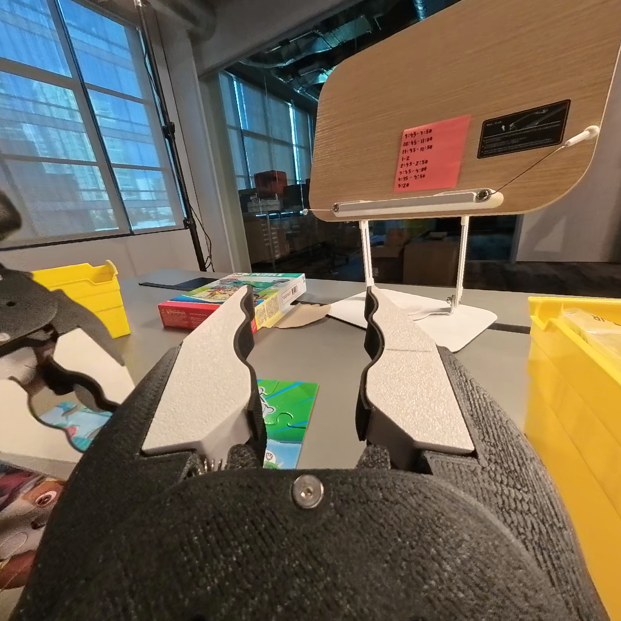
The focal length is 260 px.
Camera distance of the point at (x=521, y=216)?
A: 10.1 feet B: 4.8 feet
Answer:
A: 10.1 feet
Not the pixel distance, the real one: how far is the point at (x=205, y=238) from the point at (x=162, y=370)?
A: 2.8 feet B: 13.1 feet C: 28.4 feet D: 6.1 feet
Answer:
B: 13.1 feet
Estimate how far from the lens the puzzle box @ (x=201, y=305) is.
A: 2.3 feet B: 1.4 feet
Answer:
B: 1.4 feet
Quick one: the point at (x=221, y=131) or the point at (x=162, y=370), which is farther out from the camera?
A: the point at (x=162, y=370) B: the point at (x=221, y=131)
Answer:
B: the point at (x=221, y=131)
am i right that the point at (x=312, y=254) is further from camera than the point at (x=114, y=160)
A: Yes B: No
Answer:
A: Yes
Report the depth value at the point at (x=205, y=238).
A: 12.0 feet B: 26.3 feet
Answer:
A: 12.0 feet
